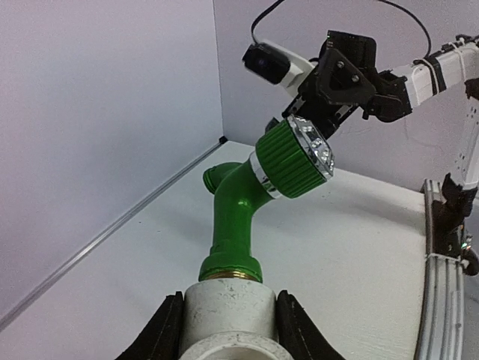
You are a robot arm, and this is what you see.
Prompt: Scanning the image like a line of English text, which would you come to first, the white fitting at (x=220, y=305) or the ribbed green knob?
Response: the white fitting

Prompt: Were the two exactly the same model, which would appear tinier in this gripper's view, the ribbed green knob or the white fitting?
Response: the ribbed green knob

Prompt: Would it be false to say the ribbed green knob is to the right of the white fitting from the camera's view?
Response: no

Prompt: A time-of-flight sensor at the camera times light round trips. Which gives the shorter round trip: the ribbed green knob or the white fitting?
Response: the white fitting

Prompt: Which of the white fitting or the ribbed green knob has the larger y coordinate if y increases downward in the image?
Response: the white fitting

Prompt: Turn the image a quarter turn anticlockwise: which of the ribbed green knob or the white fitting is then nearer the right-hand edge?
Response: the white fitting

